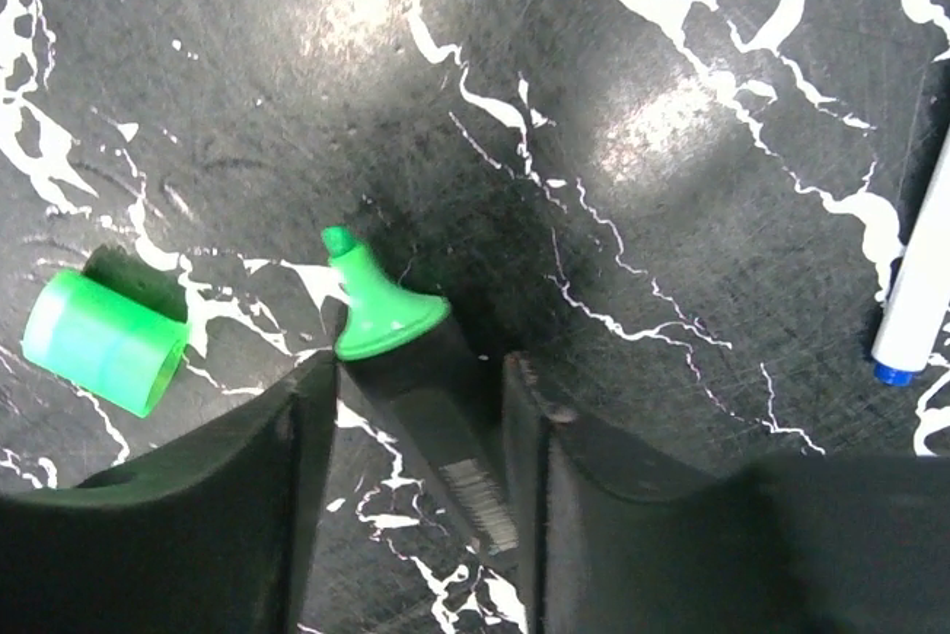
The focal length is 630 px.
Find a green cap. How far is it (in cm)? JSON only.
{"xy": [102, 341], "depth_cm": 14.3}
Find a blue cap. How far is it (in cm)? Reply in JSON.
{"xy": [888, 375], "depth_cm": 13.6}
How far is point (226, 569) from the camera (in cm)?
7.7
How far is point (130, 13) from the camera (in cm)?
12.5
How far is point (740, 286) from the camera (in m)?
0.139
